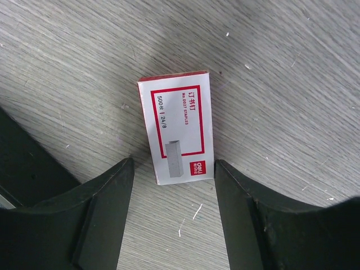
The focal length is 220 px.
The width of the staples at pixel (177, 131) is 4 cm.
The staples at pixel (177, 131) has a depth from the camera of 13 cm.
